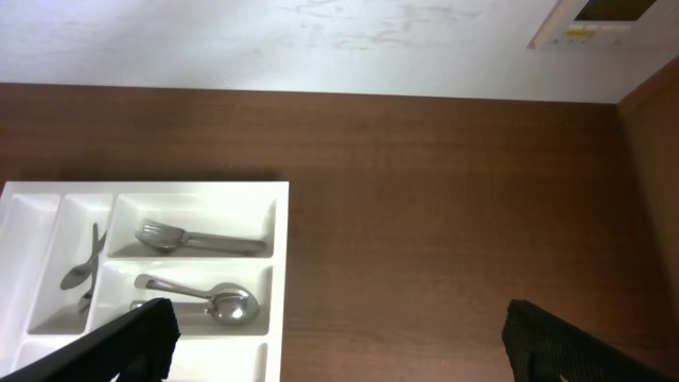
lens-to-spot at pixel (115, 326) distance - 74 millimetres.
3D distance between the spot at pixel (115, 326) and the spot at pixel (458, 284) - 519 millimetres.
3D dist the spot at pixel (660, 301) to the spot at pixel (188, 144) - 796 millimetres.
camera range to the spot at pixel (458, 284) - 522 millimetres.
